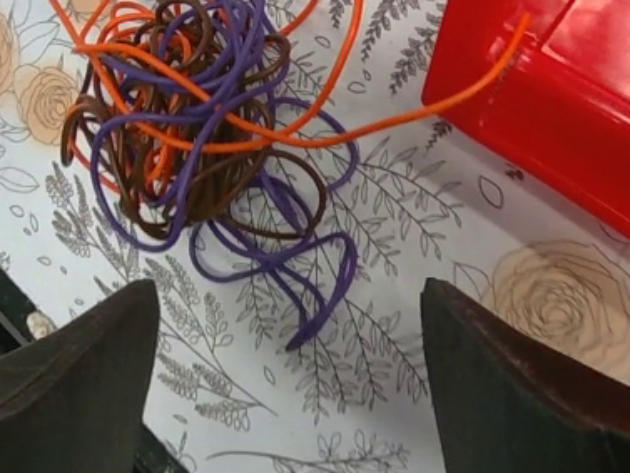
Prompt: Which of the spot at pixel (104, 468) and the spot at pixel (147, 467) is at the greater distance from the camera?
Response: the spot at pixel (147, 467)

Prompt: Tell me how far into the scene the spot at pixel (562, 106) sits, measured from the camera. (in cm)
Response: 12.3 cm

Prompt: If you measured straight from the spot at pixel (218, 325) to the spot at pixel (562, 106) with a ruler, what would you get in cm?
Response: 12.2 cm

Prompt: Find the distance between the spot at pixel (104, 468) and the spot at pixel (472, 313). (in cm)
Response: 6.9 cm

